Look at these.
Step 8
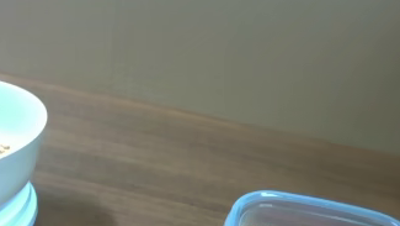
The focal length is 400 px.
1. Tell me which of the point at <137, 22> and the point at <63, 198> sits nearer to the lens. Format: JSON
{"estimate": "point at <63, 198>"}
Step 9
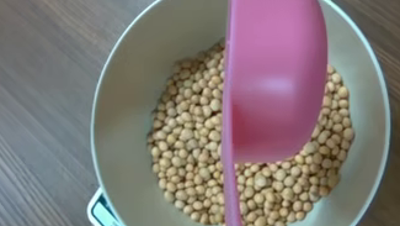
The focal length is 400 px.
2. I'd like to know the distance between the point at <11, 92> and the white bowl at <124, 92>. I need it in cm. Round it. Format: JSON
{"estimate_cm": 20}
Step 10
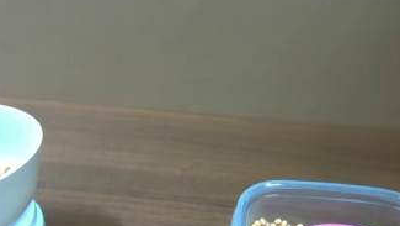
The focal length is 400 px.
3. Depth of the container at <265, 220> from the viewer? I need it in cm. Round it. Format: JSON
{"estimate_cm": 33}
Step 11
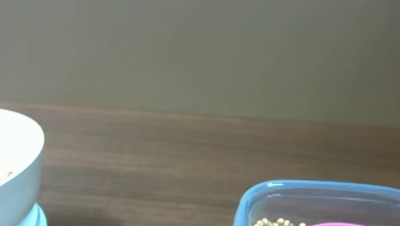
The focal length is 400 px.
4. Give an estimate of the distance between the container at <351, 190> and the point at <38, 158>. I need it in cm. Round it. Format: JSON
{"estimate_cm": 25}
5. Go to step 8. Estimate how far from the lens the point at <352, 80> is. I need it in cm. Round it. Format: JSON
{"estimate_cm": 58}
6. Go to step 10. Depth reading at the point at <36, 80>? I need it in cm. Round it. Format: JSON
{"estimate_cm": 66}
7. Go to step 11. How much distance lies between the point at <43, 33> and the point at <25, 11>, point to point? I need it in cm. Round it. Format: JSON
{"estimate_cm": 4}
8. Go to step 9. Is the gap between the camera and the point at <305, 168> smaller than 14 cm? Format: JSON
{"estimate": false}
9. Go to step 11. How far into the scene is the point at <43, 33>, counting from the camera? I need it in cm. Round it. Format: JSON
{"estimate_cm": 62}
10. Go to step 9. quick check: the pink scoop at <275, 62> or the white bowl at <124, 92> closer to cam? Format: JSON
{"estimate": "pink scoop"}
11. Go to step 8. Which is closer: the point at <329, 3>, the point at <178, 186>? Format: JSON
{"estimate": "point at <178, 186>"}
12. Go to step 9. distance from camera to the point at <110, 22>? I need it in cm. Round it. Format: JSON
{"estimate_cm": 37}
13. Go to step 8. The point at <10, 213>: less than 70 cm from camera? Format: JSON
{"estimate": true}
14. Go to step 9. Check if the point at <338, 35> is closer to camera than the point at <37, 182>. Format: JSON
{"estimate": true}
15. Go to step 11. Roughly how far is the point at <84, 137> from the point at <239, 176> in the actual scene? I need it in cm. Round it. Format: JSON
{"estimate_cm": 22}
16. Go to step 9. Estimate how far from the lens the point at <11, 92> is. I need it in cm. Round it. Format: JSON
{"estimate_cm": 41}
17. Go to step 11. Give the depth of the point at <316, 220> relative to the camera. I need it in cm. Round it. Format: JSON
{"estimate_cm": 33}
